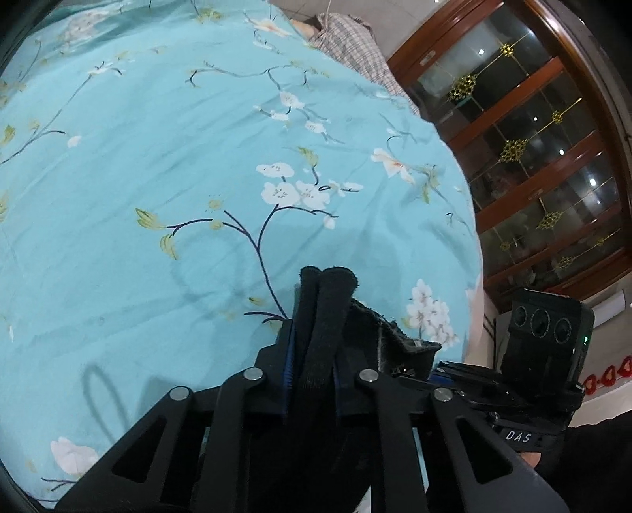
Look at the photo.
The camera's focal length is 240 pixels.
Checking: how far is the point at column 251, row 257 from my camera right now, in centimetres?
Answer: 13.5 centimetres
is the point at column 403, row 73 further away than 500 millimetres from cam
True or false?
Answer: True
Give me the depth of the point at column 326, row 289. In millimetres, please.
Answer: 114 millimetres
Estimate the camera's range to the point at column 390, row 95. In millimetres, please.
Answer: 371 millimetres
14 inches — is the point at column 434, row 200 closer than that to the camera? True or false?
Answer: True
